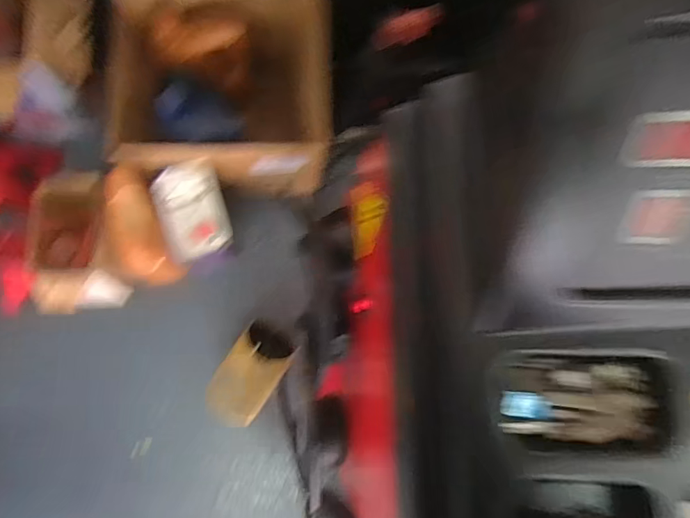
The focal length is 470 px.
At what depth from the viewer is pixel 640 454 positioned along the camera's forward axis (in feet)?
1.268

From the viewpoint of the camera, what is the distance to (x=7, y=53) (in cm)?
80.0

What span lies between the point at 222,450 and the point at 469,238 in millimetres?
927

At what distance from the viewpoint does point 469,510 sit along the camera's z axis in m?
0.374

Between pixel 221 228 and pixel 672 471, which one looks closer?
pixel 672 471

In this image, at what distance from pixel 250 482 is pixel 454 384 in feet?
2.831

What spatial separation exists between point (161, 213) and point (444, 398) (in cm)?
70.6

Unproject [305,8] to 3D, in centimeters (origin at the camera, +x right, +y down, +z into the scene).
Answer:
(-8.4, -52.2, 96.7)

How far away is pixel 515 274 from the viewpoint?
0.370m

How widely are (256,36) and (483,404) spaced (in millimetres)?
880

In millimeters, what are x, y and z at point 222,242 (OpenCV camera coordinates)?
(-246, -33, 918)

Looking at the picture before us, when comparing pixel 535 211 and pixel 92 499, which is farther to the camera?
pixel 92 499

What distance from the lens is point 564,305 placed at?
381 millimetres

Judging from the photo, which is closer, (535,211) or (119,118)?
(535,211)

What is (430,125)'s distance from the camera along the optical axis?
0.417 meters

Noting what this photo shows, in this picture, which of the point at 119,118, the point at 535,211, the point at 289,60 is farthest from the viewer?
the point at 289,60

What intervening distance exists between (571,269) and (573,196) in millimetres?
57

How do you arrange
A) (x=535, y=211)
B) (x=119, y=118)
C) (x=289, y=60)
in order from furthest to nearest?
(x=289, y=60), (x=119, y=118), (x=535, y=211)

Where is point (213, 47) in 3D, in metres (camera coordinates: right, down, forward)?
(-0.269, -0.429, 0.926)

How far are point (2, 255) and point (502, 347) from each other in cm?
105.4

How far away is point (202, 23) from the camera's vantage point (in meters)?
0.879

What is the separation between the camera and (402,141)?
1.485 feet

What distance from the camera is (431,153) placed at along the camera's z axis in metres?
0.420
